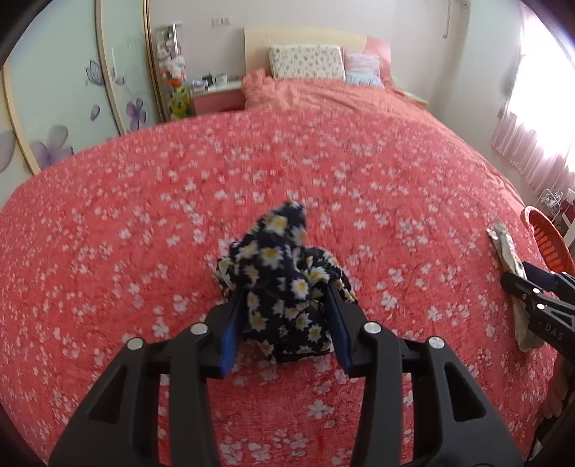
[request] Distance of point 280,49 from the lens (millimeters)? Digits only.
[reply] 1334
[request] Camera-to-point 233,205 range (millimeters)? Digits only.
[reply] 180
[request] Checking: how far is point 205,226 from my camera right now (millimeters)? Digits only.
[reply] 165
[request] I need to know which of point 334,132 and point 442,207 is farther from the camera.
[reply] point 334,132
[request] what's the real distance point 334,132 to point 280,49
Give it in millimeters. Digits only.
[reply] 1743
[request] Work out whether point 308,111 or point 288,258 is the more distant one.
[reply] point 308,111
